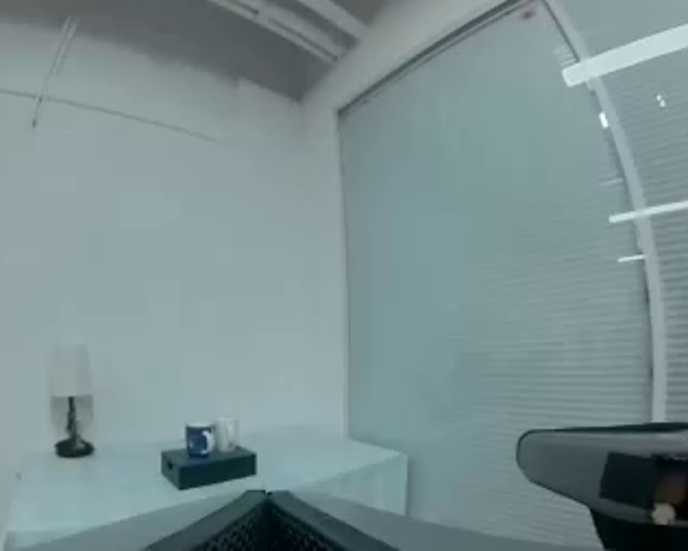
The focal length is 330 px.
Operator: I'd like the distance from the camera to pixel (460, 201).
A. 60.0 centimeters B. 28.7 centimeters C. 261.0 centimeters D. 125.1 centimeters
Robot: D. 125.1 centimeters
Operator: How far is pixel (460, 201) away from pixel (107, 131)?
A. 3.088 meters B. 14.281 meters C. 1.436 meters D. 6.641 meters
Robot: C. 1.436 meters
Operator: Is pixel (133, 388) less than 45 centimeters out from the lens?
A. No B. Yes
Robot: A. No
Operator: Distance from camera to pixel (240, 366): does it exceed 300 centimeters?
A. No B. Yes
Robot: A. No
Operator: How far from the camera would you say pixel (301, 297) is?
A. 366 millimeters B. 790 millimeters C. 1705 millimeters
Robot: C. 1705 millimeters
